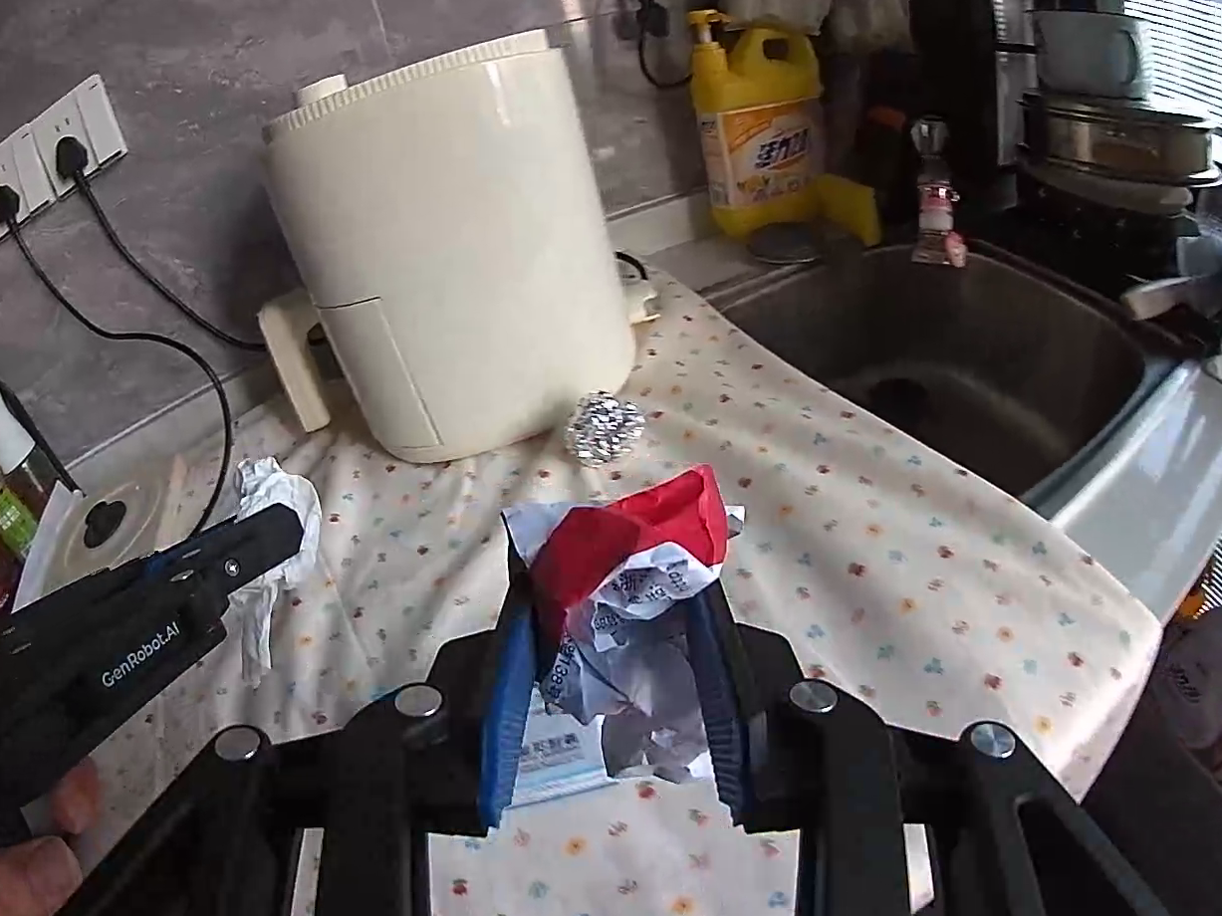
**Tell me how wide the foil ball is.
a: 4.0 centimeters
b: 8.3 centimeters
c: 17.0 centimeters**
a

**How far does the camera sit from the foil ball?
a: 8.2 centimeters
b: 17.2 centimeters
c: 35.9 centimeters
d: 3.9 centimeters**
c

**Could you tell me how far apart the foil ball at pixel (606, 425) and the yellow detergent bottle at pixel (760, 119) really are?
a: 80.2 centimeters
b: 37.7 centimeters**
b

